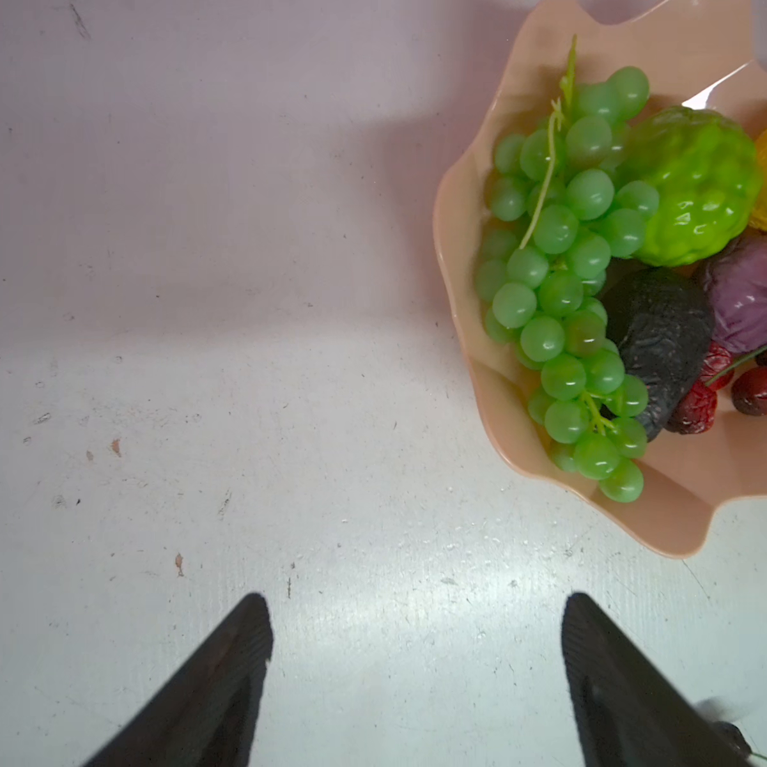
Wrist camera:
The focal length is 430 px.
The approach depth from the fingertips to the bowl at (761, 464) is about 121 millimeters.
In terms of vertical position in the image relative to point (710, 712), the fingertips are further up.
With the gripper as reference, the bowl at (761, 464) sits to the right.
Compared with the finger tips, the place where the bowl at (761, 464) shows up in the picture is higher.
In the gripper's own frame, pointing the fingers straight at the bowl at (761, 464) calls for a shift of 187 millimeters to the right and 53 millimeters down.
